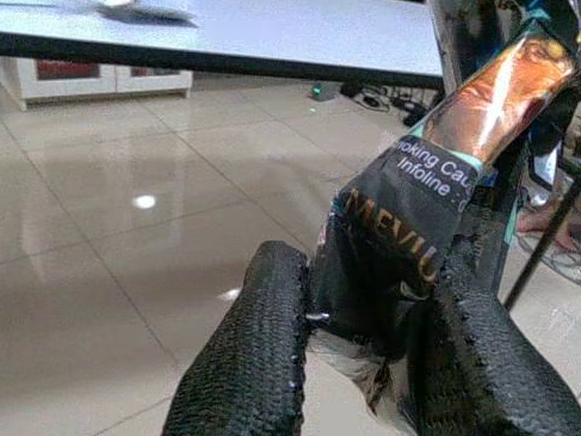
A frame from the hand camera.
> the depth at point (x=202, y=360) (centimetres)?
6.5 cm.
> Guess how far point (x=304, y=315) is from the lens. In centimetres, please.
7.5 cm.
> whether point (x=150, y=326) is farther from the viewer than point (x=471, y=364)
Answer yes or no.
Yes.
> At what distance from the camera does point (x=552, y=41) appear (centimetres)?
9.0 cm.
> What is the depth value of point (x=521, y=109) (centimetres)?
7.8 cm.
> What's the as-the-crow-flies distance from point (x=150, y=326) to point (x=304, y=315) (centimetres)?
109.7 cm.
